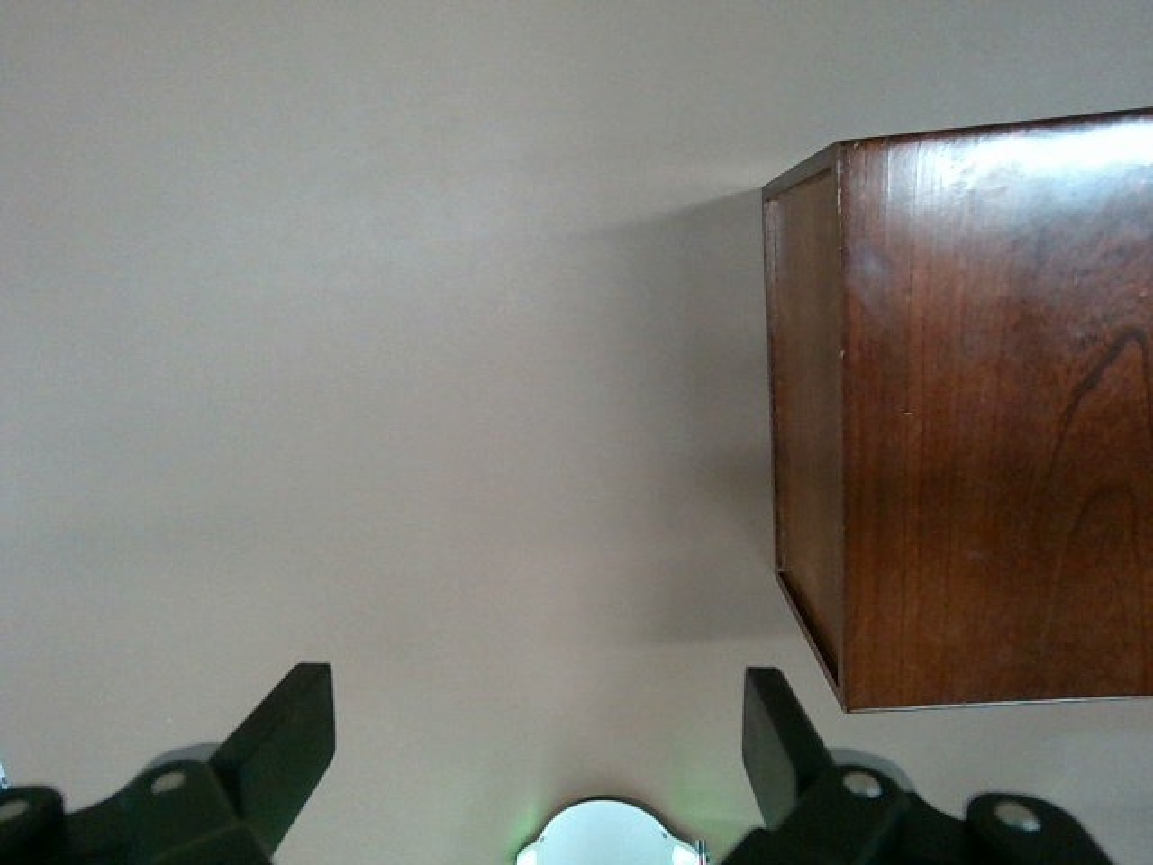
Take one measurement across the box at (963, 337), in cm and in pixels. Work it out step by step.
Physical span: about 33.8 cm
Opposite edges: (956, 132), (977, 703)
Span in pixels = sqrt((977 - 956)^2 + (703 - 132)^2) = 571 px
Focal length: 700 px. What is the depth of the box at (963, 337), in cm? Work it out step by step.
Depth = focal length * physical span / span in pixels = 700 * 33.8 / 571 = 41.4 cm
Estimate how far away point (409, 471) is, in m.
0.64
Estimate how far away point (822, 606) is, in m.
0.48
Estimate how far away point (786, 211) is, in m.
0.51
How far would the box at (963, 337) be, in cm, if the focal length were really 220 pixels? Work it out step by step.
Depth = focal length * physical span / span in pixels = 220 * 33.8 / 571 = 13.0 cm
